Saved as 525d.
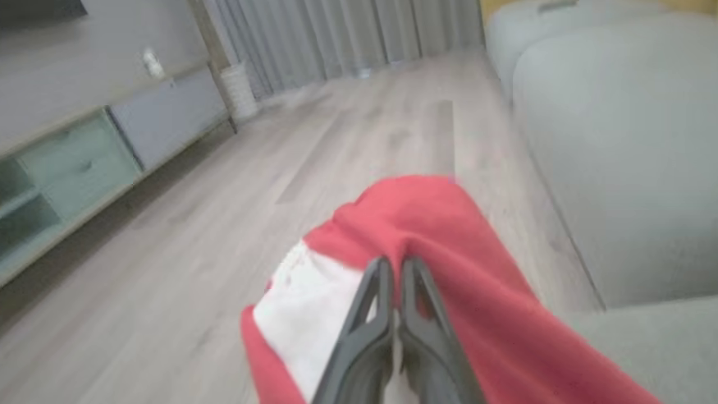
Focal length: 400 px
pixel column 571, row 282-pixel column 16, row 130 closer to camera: Pixel column 571, row 282.
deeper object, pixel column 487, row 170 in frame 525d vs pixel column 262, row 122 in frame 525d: Pixel column 262, row 122 in frame 525d.
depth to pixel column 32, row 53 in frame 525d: 6.7 feet.
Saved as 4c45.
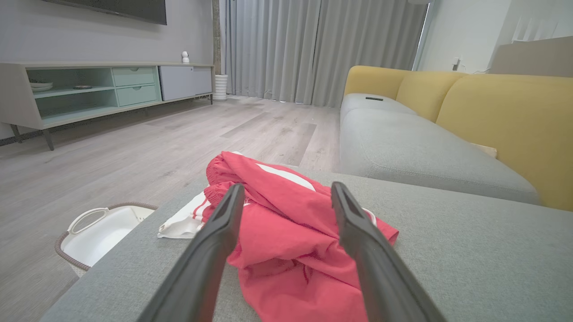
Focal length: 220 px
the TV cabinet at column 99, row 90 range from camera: 5.0 feet.
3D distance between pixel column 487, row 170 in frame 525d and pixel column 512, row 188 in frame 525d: 0.5 feet.
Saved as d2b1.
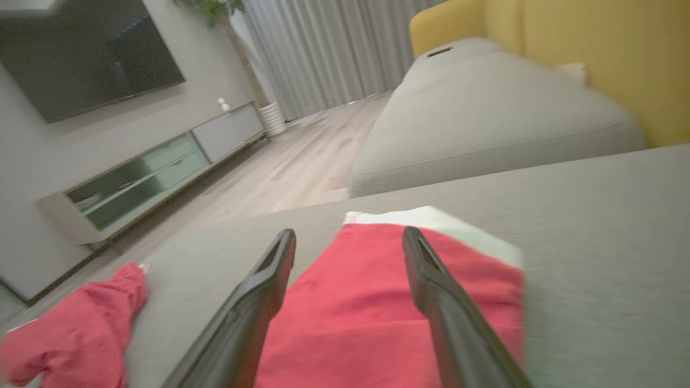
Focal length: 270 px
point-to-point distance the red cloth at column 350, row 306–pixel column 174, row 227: 6.6 feet.
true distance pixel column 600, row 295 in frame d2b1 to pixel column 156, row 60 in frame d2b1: 10.3 feet.
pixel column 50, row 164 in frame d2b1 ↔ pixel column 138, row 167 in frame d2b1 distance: 1.7 feet.
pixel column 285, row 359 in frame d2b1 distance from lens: 0.5 feet.
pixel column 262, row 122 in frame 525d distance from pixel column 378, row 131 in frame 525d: 4.0 feet.
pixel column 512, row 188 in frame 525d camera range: 4.1 feet.
